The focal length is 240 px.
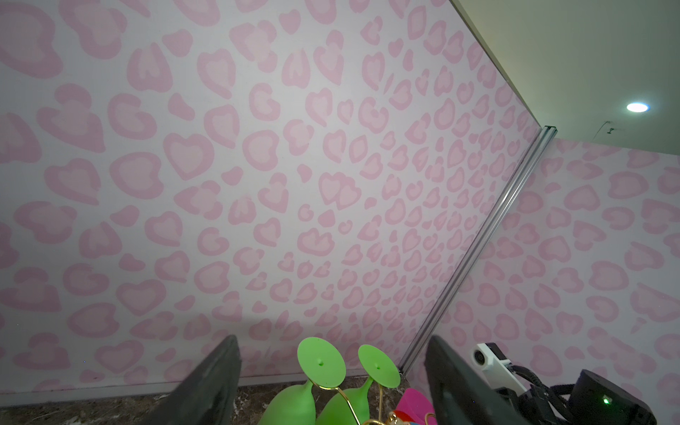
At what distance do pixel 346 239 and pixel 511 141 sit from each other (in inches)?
24.21

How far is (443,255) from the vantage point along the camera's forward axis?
0.835 meters

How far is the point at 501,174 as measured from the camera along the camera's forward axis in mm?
815

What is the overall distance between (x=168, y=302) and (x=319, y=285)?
33.1 cm

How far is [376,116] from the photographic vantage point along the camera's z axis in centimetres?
53.5

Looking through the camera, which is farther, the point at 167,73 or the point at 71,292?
the point at 71,292

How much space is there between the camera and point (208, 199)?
42.6 cm

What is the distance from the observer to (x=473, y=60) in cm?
60.5

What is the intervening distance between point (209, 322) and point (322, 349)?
11.82 inches

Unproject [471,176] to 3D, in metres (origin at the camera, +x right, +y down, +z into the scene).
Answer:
(0.404, -0.103, 0.757)

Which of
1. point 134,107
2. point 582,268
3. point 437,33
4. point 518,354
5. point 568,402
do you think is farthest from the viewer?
point 518,354

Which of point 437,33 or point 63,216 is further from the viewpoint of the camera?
point 437,33

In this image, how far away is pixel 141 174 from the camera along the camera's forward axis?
1.199 feet

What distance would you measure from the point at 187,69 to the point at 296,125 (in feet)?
0.615

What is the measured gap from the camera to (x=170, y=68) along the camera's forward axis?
1.116ft

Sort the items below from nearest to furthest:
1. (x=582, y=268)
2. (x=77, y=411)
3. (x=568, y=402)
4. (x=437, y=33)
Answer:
(x=568, y=402)
(x=77, y=411)
(x=437, y=33)
(x=582, y=268)

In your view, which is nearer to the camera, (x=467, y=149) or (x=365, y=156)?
(x=365, y=156)

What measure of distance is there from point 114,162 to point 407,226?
654mm

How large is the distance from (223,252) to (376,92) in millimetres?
447

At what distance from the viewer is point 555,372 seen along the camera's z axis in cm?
66.7

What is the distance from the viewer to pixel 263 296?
0.555 metres

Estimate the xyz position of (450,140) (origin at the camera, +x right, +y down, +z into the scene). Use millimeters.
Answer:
(300, -185, 665)

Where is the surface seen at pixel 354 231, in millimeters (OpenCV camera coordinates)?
(36, 47, 619)
